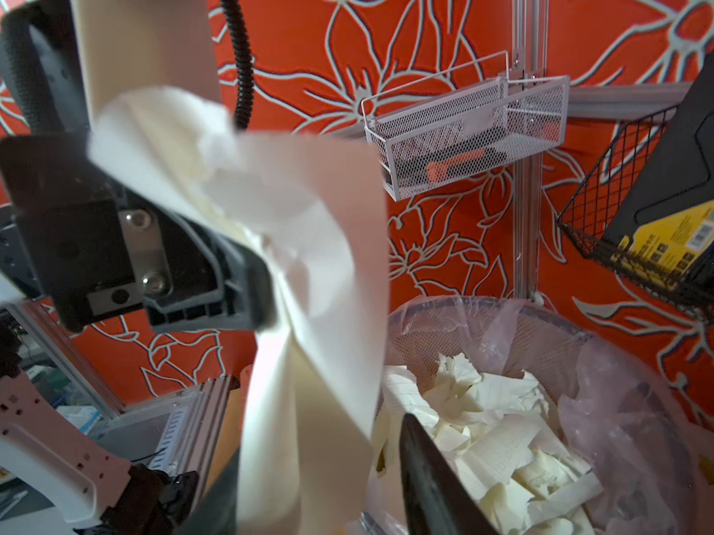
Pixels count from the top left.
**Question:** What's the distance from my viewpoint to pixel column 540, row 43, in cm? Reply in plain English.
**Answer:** Seen from the camera, pixel column 540, row 43 lies at a depth of 49.2 cm.

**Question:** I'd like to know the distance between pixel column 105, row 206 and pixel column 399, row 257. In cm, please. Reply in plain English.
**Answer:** As the crow flies, pixel column 105, row 206 to pixel column 399, row 257 is 59.4 cm.

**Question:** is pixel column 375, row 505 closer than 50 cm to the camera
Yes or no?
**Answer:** yes

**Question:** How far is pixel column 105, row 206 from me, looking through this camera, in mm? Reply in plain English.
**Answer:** The z-distance from the camera to pixel column 105, row 206 is 94 mm.

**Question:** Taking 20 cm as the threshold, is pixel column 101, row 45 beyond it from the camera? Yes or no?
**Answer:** no

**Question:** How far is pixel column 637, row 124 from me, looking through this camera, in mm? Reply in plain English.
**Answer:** From the lens, pixel column 637, row 124 is about 392 mm away.

